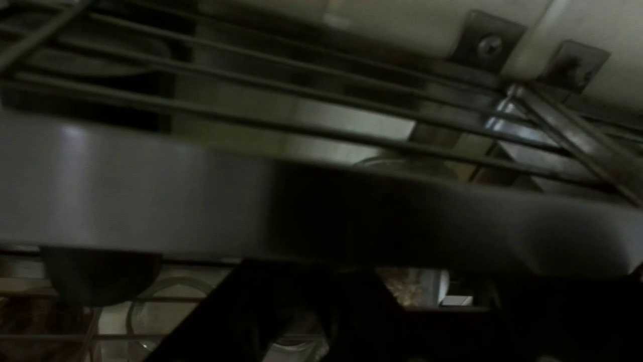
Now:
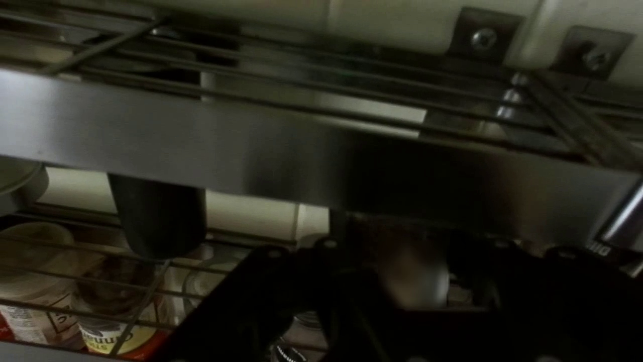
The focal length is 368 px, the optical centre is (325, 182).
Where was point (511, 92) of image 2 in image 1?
[505, 103]
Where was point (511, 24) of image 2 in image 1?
[516, 33]
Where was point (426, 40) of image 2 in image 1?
[430, 43]
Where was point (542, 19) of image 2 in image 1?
[541, 30]
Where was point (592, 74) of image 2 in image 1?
[573, 88]
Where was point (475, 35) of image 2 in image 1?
[482, 42]
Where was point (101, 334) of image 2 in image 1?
out of view
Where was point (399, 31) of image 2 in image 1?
[404, 31]
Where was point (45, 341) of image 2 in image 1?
out of view
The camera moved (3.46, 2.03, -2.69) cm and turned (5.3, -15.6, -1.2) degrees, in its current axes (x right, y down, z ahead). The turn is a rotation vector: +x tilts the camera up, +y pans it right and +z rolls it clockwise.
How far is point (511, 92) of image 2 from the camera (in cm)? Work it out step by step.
Same point in image 1: (505, 103)
Lens distortion: small
With the camera's turn undone = (505, 103) rotated by (-5.3, 15.6, 1.2) degrees = (649, 132)
Disparity in x = 649 - 511 = 138 px
Pixels from centre = 649 - 325 = 324 px
Depth = (focal length * move right - pixels from centre * move ahead) / disparity = (368 * 3.46 - 324 * (-2.69)) / 138 = (1273.28 - (-871.56)) / 138 = 2144.84 / 138 = 15.5 cm
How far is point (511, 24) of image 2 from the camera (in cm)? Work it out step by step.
Same point in image 1: (516, 33)
Lens distortion: small
With the camera's turn undone = (516, 33) rotated by (-5.3, 15.6, 1.2) degrees = (661, 51)
Disparity in x = 661 - 511 = 150 px
Pixels from centre = 661 - 325 = 336 px
Depth = (focal length * move right - pixels from centre * move ahead) / disparity = (368 * 3.46 - 336 * (-2.69)) / 150 = (1273.28 - (-903.84)) / 150 = 2177.12 / 150 = 14.5 cm
